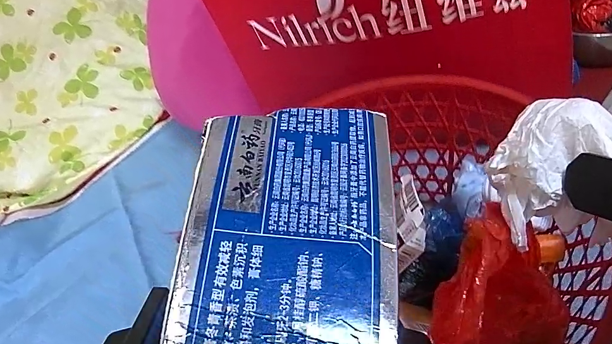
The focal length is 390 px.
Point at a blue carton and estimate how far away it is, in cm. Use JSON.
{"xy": [282, 303], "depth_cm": 8.7}
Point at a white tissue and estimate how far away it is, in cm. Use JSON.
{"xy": [552, 131], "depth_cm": 9.9}
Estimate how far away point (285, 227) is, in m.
0.097
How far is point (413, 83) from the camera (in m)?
0.250
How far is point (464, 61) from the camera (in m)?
0.283
